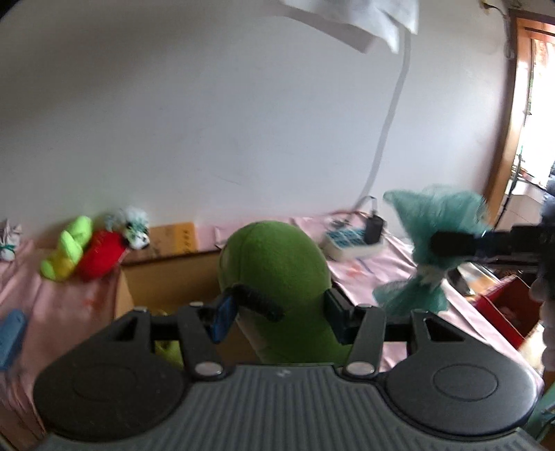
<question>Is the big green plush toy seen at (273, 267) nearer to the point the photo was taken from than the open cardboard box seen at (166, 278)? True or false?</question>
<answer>True</answer>
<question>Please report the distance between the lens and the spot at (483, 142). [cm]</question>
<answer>99.5 cm</answer>
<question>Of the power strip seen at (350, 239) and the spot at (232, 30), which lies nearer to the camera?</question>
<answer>The spot at (232, 30)</answer>
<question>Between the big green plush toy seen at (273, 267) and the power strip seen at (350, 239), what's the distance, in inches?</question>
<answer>21.4 in</answer>
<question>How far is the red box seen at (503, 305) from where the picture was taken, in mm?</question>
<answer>585 mm</answer>
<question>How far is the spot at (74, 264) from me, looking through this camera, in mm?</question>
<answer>418 mm</answer>
